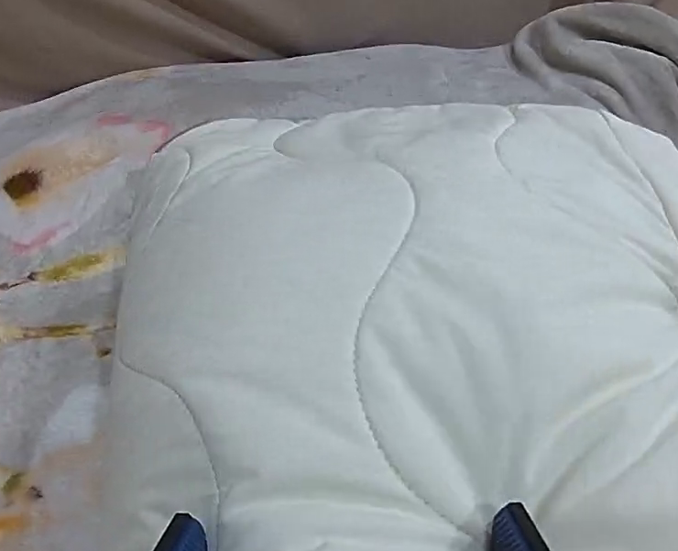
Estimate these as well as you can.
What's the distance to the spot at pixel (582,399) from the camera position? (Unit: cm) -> about 13.2 cm
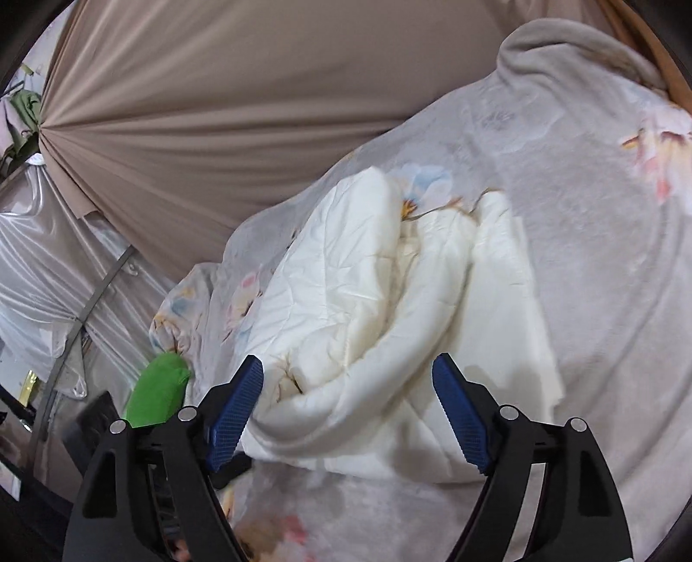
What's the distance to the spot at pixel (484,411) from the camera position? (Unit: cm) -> about 6.9 cm
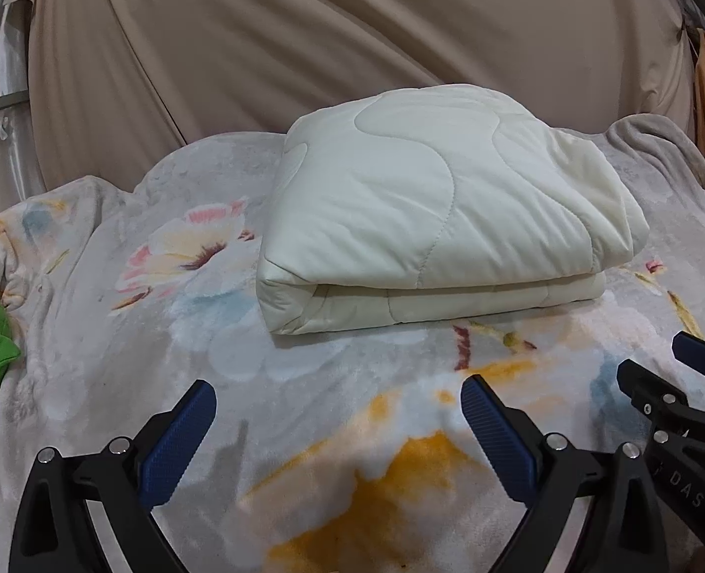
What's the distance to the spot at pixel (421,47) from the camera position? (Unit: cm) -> about 39.4 cm
